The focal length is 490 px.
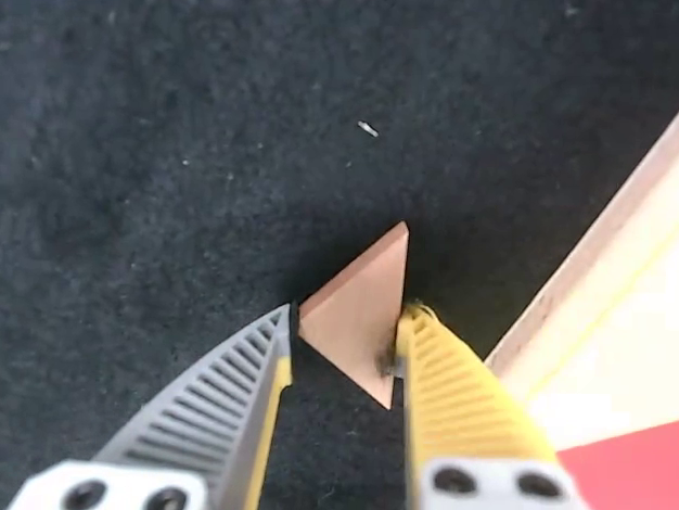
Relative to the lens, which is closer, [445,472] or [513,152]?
[445,472]

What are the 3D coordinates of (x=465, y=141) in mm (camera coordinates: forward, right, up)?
(99, 25, 23)

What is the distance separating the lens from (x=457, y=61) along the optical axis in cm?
9.2

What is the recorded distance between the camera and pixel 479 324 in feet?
0.390

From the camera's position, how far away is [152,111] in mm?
94

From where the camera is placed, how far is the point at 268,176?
0.101 metres

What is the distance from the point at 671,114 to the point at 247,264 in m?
0.091

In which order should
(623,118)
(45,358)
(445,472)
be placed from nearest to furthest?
(445,472) < (623,118) < (45,358)

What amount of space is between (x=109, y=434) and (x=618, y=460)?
0.136 metres

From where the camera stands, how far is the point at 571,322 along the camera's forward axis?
112 mm

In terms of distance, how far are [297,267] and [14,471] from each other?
105mm

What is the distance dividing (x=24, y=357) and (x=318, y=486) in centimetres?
8.5

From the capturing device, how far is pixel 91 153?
0.097 m

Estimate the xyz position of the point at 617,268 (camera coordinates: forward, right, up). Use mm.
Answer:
(106, 59, -3)

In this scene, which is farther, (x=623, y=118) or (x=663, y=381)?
(x=663, y=381)

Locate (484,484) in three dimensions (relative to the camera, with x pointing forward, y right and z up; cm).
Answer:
(7.3, 2.1, -3.3)

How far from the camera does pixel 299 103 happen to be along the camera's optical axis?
94 millimetres

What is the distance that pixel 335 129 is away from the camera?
0.097 m

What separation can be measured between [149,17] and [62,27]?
1.6 centimetres

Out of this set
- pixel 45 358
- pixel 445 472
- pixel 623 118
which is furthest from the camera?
pixel 45 358

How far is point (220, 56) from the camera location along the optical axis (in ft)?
0.295

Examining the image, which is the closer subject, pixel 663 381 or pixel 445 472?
pixel 445 472

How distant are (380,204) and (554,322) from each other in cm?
4.8
